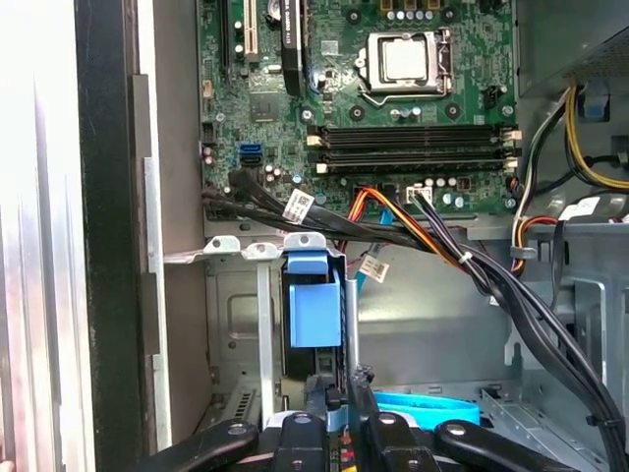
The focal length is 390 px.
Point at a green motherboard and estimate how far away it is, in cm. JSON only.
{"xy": [248, 107], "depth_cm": 29.9}
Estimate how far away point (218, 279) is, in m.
0.314
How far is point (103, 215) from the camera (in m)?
0.142
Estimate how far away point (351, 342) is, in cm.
17.0
